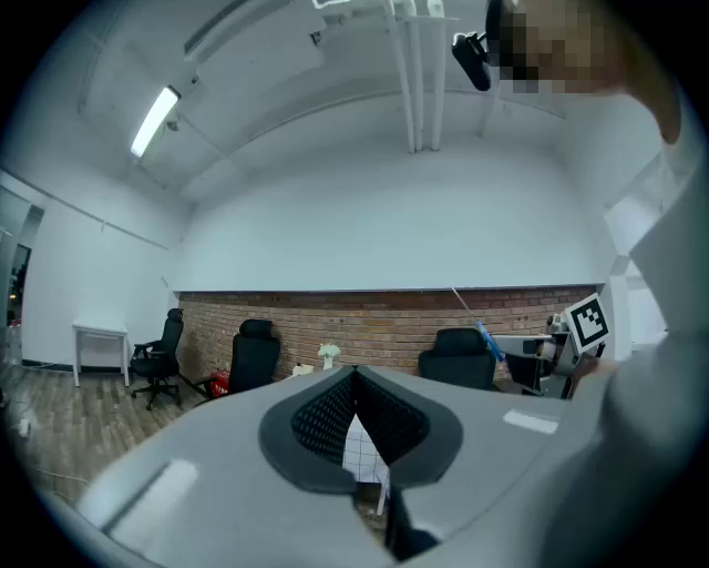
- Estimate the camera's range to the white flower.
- 41.0 in
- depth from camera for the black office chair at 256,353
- 50.9 in
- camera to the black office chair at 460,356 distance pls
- 36.1 in
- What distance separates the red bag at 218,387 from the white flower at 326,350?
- 53.5 in
